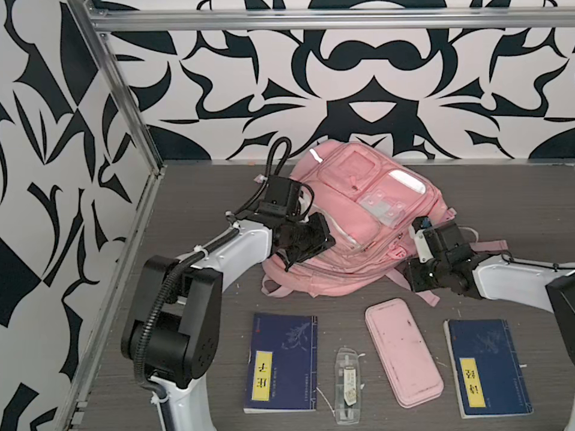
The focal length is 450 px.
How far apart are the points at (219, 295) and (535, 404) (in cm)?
63.5
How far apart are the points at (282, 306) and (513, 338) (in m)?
0.482
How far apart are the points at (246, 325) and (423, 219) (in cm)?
41.9
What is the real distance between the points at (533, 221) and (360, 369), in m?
0.573
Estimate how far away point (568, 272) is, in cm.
57.0
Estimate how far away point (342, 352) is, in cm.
89.6
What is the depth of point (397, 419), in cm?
82.9
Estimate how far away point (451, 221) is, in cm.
80.6
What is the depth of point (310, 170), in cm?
114.7
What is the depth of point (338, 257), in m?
0.976
